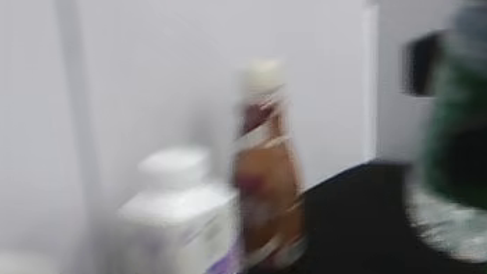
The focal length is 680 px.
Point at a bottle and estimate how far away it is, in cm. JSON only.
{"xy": [184, 230], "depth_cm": 40.4}
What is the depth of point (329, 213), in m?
0.642
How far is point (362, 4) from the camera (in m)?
0.761
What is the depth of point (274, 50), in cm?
65.5
